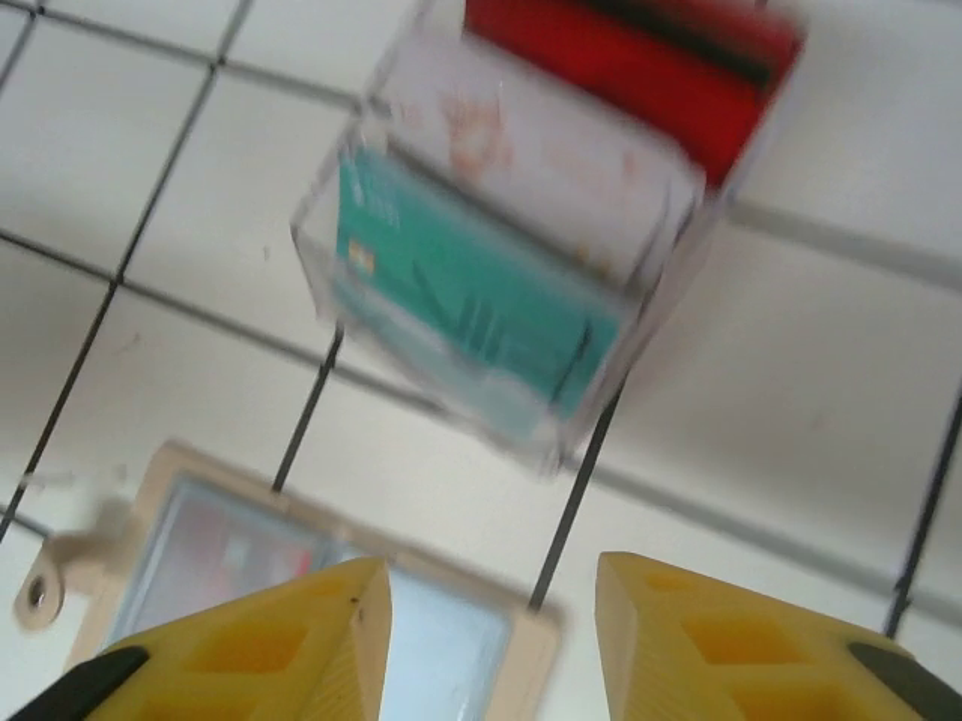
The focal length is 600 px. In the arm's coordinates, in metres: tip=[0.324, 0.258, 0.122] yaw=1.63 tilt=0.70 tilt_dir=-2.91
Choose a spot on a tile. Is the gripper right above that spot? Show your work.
Tile: at (95, 108)
Spot straight below the gripper: (538, 540)
Offset right in the image: about -0.183 m
Offset up in the image: about 0.180 m
Image right, in the arm's axes = (cos(yaw), sin(yaw)) = (cos(1.63), sin(1.63)) = (-0.059, 0.998)
Image up, in the arm's axes = (-sin(yaw), cos(yaw)) = (-0.998, -0.059)
Move = offset right * image right + offset up * image up = -0.183 * (-0.059, 0.998) + 0.180 * (-0.998, -0.059) = (-0.169, -0.193) m
Target = tip + move = (0.324, 0.258) + (-0.169, -0.193) = (0.155, 0.065) m
Distance to move = sqrt((-0.169)^2 + (-0.193)^2) = 0.257 m
Lined up (within 0.02 m)? 0.257 >= 0.02, so no
